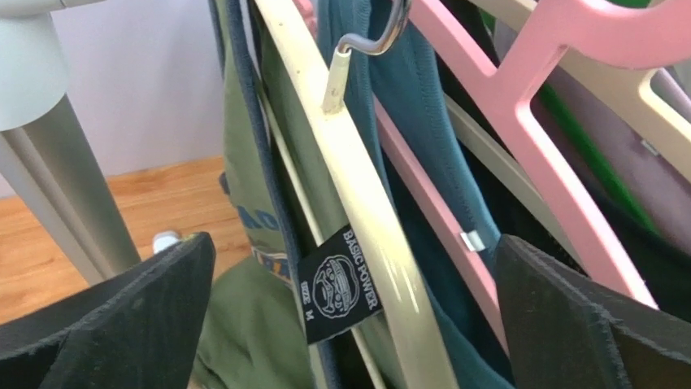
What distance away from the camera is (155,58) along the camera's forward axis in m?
0.520

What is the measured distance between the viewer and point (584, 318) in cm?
9.1

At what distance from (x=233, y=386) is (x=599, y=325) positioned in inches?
19.94

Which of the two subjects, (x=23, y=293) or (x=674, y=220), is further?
(x=23, y=293)

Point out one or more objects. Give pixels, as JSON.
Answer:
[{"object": "cream hanger", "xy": [367, 200]}]

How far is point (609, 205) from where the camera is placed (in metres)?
0.263

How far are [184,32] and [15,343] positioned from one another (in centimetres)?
47.8

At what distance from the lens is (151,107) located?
1.898 feet

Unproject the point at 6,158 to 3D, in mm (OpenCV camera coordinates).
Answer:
(-69, -7, 108)

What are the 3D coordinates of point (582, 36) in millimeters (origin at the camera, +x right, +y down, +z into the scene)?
(73, -49, 158)

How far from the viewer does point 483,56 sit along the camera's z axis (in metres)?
0.211

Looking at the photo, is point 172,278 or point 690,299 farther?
point 690,299

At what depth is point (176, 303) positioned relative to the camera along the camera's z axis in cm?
11.9

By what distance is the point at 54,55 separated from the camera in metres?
0.096

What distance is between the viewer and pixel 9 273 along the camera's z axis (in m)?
0.595

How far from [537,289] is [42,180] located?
4.42 inches

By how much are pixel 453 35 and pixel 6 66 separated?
0.169m

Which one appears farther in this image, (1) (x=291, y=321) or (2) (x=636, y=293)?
(1) (x=291, y=321)
